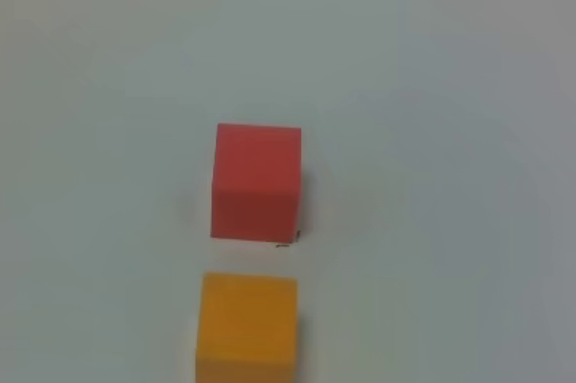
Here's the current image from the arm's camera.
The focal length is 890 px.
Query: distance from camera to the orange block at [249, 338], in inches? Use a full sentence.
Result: The z-distance from the camera to the orange block at [249, 338] is 14.4 inches.
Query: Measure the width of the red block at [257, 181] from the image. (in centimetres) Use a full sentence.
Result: To fit around the red block at [257, 181], the fingers should spread 4.0 centimetres.
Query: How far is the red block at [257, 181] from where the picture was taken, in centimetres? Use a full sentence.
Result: Looking through the camera, the red block at [257, 181] is about 41.0 centimetres away.
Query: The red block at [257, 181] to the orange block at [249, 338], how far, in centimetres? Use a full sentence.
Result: Going straight from the red block at [257, 181] to the orange block at [249, 338] covers 8.2 centimetres.
